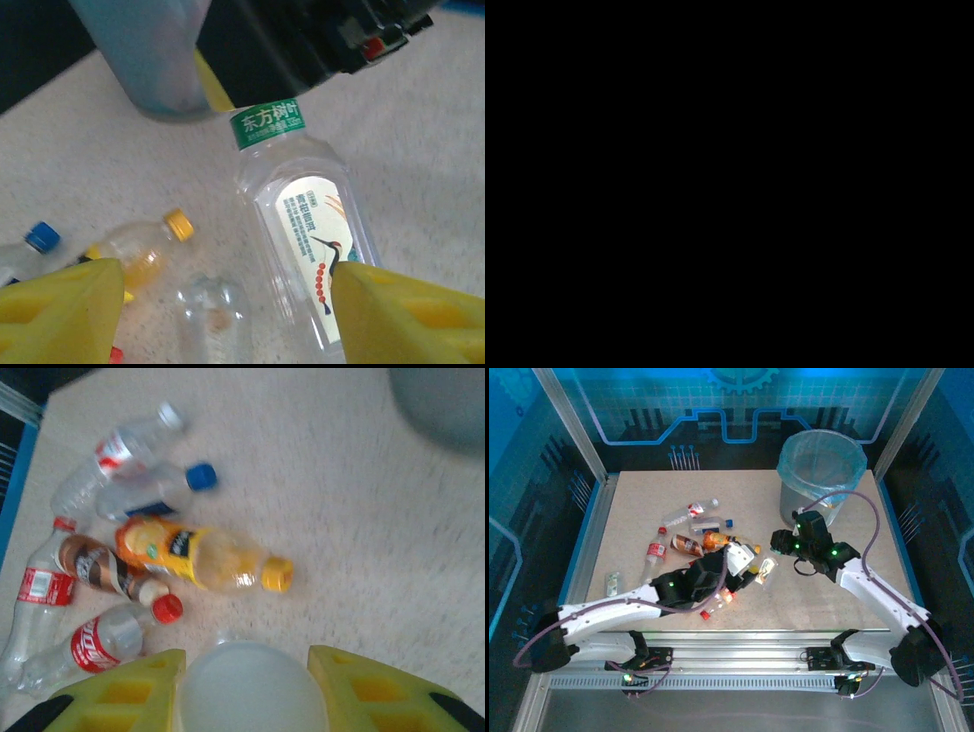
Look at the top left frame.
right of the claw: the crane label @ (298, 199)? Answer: Yes
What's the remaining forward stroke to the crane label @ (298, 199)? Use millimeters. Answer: I'd say 71 mm.
